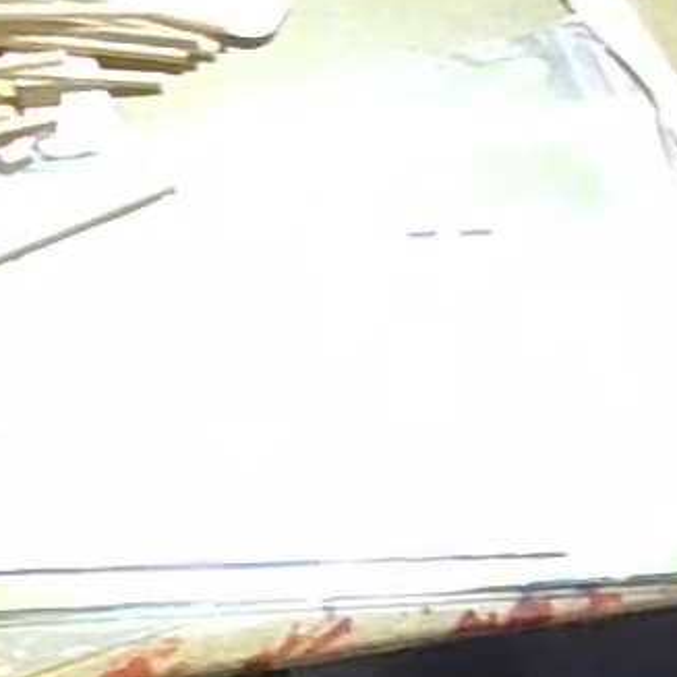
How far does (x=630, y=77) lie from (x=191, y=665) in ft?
0.78

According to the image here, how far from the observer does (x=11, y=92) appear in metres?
0.40

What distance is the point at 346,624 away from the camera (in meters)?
0.32

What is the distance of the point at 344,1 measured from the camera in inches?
16.79

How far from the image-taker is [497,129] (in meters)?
0.40

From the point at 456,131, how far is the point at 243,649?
180 mm

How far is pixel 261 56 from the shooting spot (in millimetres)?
411

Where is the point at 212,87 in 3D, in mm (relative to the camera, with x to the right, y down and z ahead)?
(-42, -84, 405)

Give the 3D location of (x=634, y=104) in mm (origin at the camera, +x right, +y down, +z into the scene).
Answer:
(95, -76, 407)

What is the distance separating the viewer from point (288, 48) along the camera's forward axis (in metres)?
0.41

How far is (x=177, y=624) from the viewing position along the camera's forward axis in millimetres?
318

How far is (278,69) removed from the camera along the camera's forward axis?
40.9 cm

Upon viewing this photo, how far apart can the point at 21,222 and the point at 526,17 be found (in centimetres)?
18.7

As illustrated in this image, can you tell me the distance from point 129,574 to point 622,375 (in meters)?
0.15

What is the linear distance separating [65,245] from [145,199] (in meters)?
0.03

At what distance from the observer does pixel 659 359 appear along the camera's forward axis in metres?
0.36

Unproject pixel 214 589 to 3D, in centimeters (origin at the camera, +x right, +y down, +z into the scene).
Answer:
(-3.3, 6.7, 32.3)
